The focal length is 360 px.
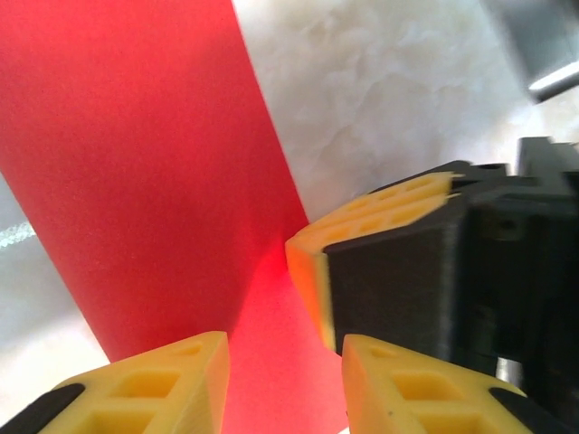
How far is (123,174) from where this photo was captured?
0.113 m

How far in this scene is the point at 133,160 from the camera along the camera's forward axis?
11.4cm

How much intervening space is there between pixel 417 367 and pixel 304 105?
0.331 feet

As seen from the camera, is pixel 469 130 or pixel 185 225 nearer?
pixel 185 225

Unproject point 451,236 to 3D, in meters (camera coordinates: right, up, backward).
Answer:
(0.037, -0.004, -0.077)

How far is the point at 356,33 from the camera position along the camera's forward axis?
0.143 metres

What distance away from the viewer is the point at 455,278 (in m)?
0.079

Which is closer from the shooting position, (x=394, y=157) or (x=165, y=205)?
(x=165, y=205)

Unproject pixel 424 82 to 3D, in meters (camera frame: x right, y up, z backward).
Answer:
(0.064, 0.063, -0.161)

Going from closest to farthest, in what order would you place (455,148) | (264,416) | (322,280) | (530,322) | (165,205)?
(530,322)
(322,280)
(165,205)
(264,416)
(455,148)

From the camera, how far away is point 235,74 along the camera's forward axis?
12.4 centimetres

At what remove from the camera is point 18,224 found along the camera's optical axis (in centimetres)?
10.3

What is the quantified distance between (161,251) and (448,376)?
0.304ft

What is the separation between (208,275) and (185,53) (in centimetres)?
7.6

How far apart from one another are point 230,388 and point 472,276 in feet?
0.336

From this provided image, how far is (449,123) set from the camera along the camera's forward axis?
170 millimetres

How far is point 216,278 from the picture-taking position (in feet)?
0.430

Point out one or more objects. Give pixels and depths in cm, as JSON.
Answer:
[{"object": "paper", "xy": [136, 136], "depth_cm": 11.3}]
